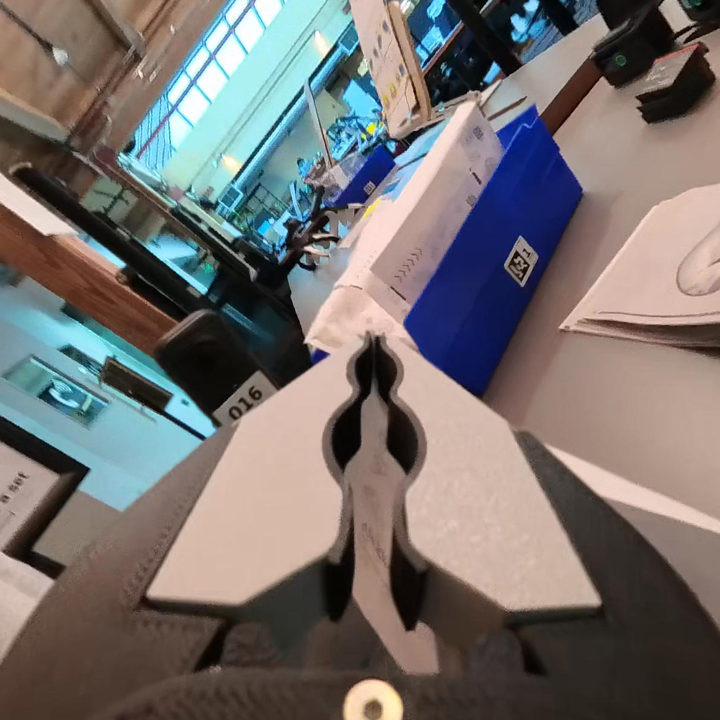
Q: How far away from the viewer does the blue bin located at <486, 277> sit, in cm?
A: It's roughly 42.5 centimetres from the lens.
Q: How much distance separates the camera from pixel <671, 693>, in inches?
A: Looks like 2.1 inches.
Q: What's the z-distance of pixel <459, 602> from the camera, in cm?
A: About 6.6 centimetres from the camera.
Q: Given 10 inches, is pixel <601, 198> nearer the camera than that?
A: No.
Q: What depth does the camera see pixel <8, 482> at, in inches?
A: Maybe 22.9 inches.
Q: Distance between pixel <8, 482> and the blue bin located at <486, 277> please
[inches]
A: roughly 23.3 inches
